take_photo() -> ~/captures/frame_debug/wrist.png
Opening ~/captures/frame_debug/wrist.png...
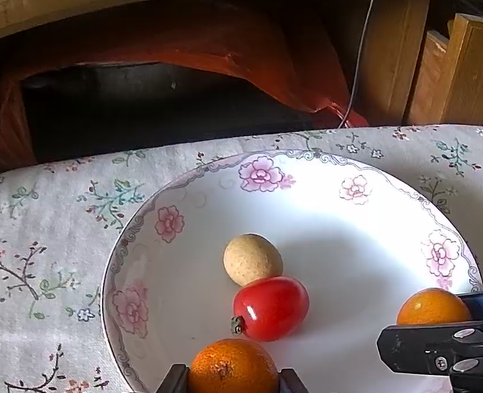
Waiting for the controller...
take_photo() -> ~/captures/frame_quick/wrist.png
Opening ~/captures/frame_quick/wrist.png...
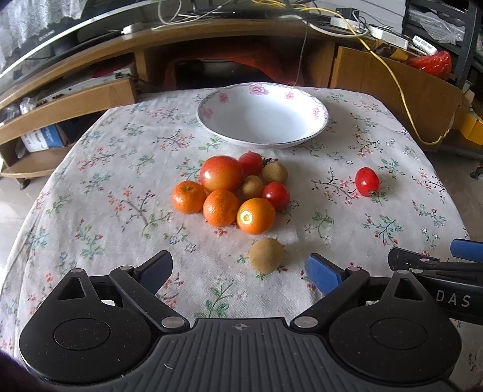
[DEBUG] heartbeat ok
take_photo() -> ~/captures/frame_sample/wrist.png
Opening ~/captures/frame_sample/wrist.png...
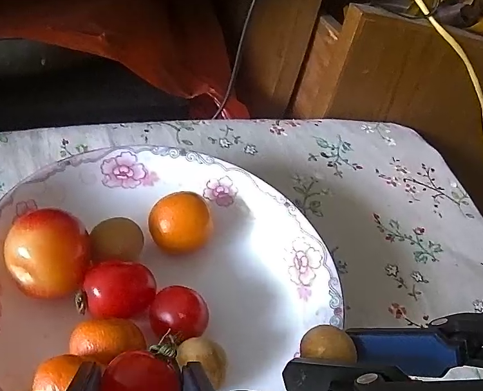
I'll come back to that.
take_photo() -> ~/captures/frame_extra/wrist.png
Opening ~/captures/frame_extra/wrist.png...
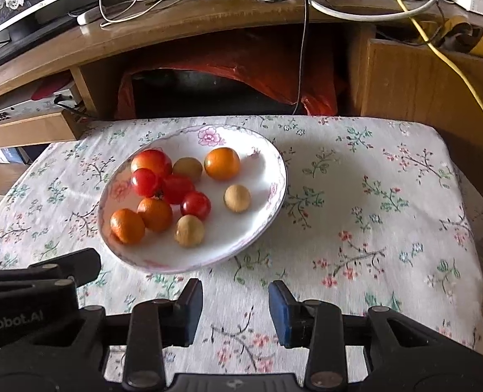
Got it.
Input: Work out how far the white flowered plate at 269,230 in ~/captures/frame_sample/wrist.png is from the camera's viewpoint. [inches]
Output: 10.4 in.
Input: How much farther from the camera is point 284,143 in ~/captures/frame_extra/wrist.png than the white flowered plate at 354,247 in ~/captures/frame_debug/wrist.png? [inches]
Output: 4.3 in.
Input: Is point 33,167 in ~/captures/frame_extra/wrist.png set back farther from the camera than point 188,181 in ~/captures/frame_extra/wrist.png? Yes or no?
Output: Yes.
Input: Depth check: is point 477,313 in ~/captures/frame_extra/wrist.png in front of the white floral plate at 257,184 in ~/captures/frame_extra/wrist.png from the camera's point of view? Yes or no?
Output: Yes.
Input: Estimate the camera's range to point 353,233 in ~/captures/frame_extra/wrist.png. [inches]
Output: 9.8 in.
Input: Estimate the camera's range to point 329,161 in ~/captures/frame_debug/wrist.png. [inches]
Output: 10.0 in.
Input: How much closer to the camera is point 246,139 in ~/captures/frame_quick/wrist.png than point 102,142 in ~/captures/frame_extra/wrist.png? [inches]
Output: 5.4 in.
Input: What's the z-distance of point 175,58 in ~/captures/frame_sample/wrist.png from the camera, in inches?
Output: 16.7 in.
